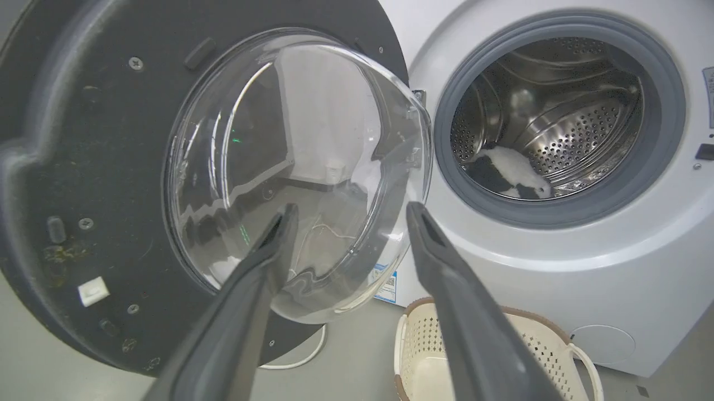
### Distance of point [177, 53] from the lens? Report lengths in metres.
Point [177, 53] has a depth from the camera of 0.185 m.

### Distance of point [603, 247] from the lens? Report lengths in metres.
Point [603, 247] has a depth from the camera of 0.449 m.

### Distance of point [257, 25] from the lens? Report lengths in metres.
Point [257, 25] has a depth from the camera of 0.220 m.

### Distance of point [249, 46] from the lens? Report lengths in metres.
Point [249, 46] has a depth from the camera of 0.217 m.

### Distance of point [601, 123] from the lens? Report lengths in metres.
Point [601, 123] has a depth from the camera of 0.621 m.

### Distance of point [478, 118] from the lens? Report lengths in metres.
Point [478, 118] has a depth from the camera of 0.784 m.

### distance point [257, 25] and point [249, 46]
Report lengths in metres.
The segment joining point [257, 25] and point [249, 46] has a length of 0.021 m.

